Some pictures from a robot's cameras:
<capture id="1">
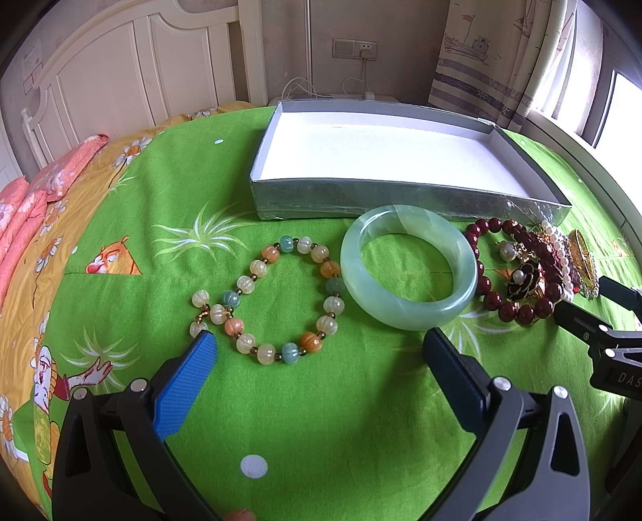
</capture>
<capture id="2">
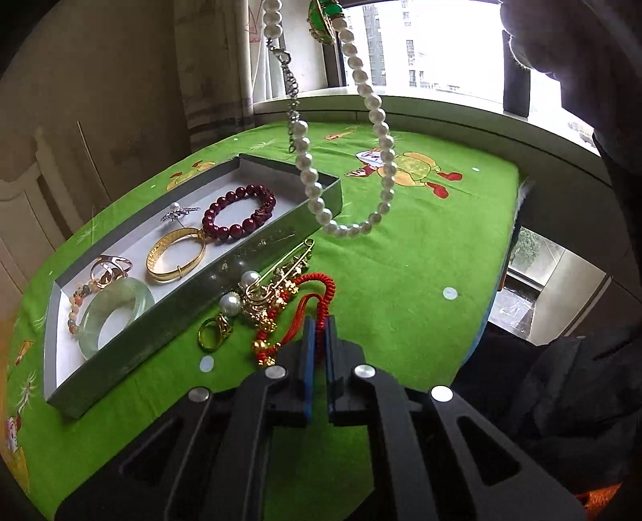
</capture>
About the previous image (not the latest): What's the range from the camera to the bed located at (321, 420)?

92 mm.

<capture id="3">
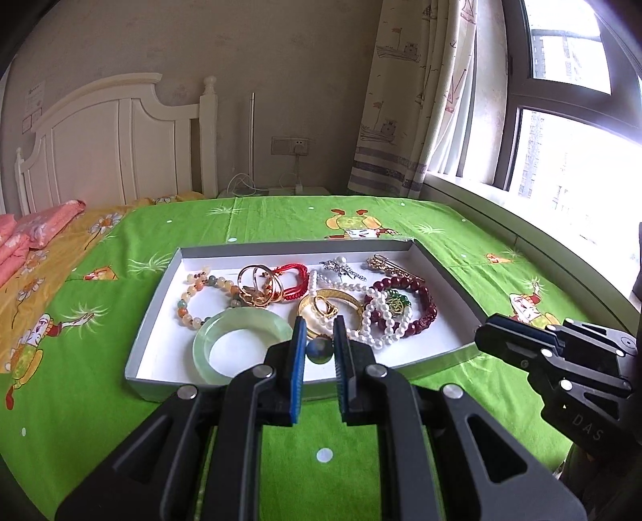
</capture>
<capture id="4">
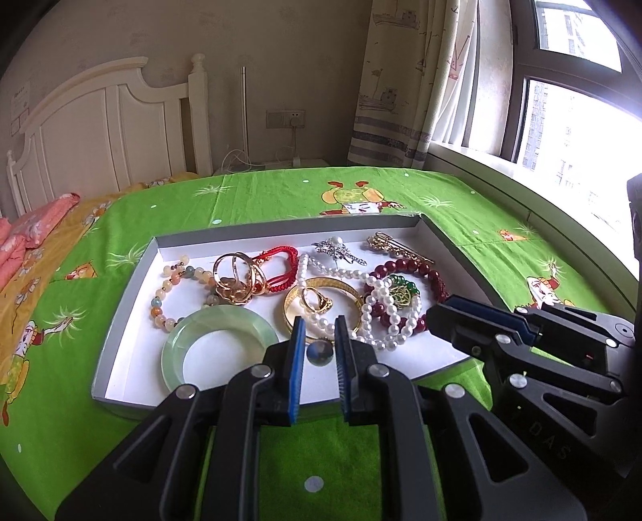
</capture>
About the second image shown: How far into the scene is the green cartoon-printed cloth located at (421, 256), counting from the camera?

164 mm.

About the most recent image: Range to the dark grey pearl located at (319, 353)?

117 mm.

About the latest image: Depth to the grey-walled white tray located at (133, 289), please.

161 mm.

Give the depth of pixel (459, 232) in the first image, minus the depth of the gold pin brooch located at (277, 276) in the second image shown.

-28 mm.

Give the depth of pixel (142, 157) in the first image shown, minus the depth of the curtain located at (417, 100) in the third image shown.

-436 mm.

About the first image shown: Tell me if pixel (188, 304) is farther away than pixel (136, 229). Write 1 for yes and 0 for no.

0

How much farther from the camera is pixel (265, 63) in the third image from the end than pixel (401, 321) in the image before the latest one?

413 mm.

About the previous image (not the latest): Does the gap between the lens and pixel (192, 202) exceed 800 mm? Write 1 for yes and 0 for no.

0

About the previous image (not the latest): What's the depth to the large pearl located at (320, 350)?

117 mm.

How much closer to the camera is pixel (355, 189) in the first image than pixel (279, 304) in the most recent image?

48 mm.

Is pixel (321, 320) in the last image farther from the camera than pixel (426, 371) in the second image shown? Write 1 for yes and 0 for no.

1

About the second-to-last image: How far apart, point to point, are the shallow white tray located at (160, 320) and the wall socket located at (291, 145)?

1080 mm.

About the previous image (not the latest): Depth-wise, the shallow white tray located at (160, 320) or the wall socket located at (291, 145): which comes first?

The shallow white tray.

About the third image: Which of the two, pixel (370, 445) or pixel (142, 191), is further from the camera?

Pixel (142, 191).

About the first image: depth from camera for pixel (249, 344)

110 mm.

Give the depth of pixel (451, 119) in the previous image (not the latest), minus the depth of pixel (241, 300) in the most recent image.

434 mm.

